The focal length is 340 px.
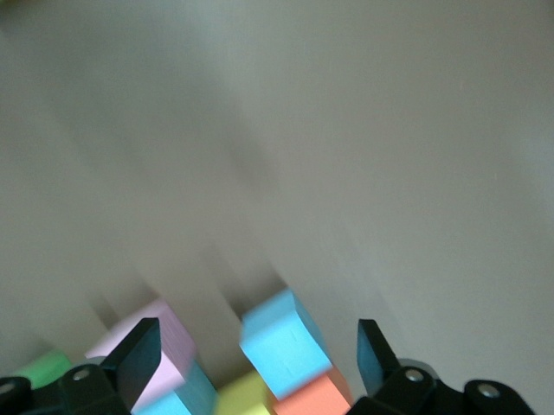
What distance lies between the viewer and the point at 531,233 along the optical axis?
350 millimetres

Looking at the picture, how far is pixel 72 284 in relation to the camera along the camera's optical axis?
343 mm

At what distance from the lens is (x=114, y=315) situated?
348 mm

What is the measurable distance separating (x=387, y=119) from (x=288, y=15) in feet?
0.449

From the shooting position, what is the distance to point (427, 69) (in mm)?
325

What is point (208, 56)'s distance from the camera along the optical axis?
12.47 inches

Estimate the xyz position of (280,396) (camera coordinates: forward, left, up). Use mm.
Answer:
(309, -1, -172)

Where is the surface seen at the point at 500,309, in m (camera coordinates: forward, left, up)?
(0.361, -0.240, -0.106)

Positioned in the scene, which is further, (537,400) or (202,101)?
(537,400)

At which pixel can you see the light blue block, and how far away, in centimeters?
(284, 342), 29.9 centimeters

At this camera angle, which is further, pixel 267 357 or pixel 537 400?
pixel 537 400

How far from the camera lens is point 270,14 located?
313mm

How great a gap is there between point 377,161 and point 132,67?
0.832 ft

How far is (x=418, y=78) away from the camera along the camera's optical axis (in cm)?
32.5

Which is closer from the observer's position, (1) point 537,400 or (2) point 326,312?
(2) point 326,312

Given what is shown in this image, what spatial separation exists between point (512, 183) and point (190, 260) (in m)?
0.341

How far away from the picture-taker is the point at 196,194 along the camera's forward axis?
0.334m

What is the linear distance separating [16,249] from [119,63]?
0.214m
